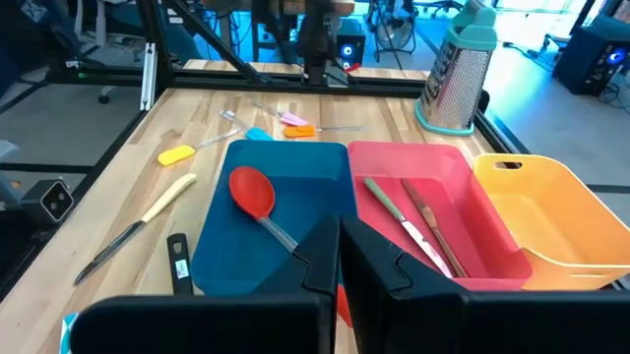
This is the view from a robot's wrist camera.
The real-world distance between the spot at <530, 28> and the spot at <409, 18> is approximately one hundred seventy-six centimetres.
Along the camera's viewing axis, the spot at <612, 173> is one hundred ninety-seven centimetres out.
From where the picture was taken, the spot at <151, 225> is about forty-four centimetres away.
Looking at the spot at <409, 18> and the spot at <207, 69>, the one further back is the spot at <409, 18>.
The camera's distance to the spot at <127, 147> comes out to fifty-seven centimetres.
